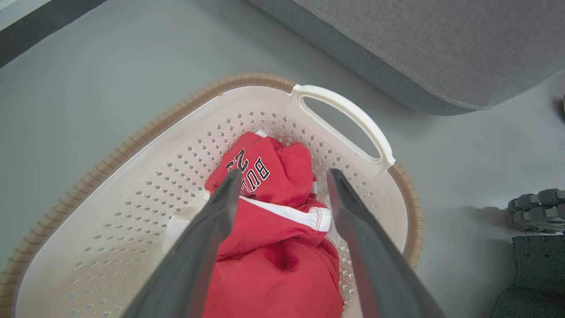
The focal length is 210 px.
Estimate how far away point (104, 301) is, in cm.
20.0
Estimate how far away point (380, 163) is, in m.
0.187
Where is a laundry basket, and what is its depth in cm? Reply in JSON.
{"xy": [87, 256], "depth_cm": 18.8}
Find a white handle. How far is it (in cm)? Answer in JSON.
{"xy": [371, 164], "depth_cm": 19.6}
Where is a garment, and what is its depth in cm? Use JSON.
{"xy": [271, 237], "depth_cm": 18.5}
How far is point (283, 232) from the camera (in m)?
0.185
